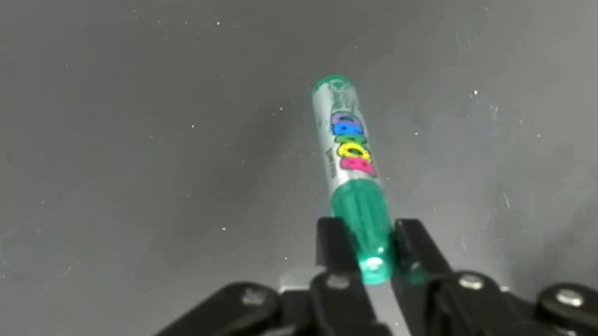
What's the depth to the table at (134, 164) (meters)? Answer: roughly 0.367 m
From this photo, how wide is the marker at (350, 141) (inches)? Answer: roughly 0.6 in
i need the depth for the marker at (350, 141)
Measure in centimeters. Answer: roughly 20.0 cm
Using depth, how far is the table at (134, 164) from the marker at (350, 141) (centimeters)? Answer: roughly 20.0 cm
